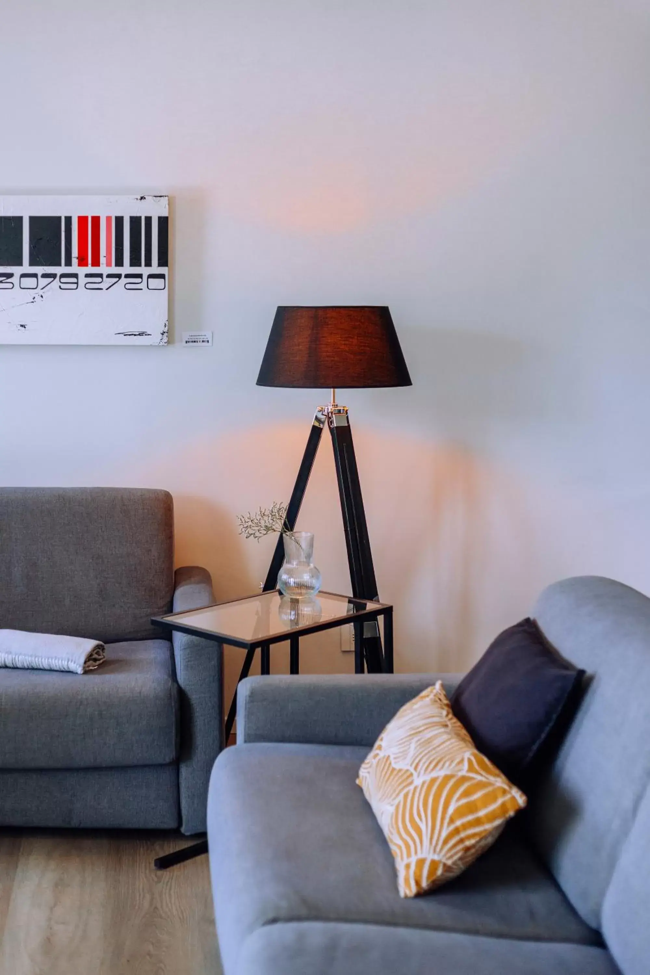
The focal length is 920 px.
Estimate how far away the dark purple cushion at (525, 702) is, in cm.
164.8
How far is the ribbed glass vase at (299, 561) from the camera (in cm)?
265.6
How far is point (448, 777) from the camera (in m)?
1.507
